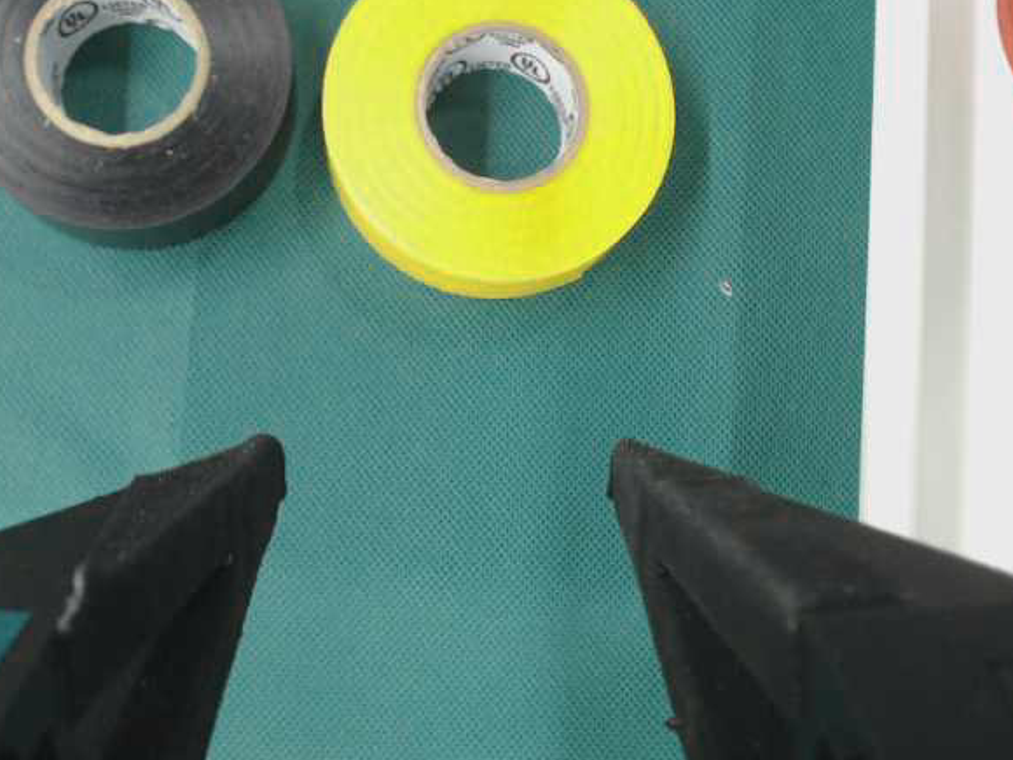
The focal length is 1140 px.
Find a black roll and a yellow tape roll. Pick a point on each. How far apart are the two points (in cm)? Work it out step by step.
Black roll: at (152, 187), depth: about 22.8 cm
Yellow tape roll: at (474, 236), depth: about 23.1 cm
Difference across the image: about 6.5 cm
Depth difference = 23.1 - 22.8 = 0.3 cm
Distance = sqrt(difference across the image^2 + depth difference^2) = sqrt(6.5^2 + 0.3^2) = 6.5 cm
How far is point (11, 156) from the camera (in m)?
0.225
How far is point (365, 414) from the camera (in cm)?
24.6
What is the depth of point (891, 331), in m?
0.213
